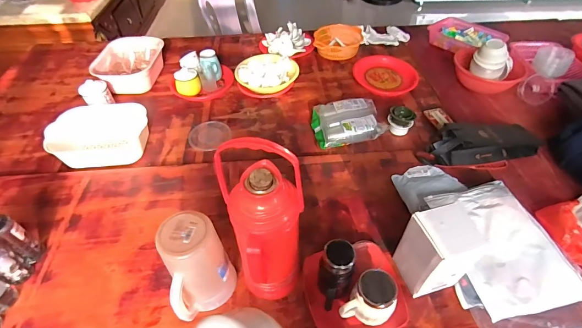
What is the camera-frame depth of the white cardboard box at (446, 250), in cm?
69.2
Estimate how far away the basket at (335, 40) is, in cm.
149.3
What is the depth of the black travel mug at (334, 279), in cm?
67.8
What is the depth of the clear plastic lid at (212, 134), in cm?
113.0
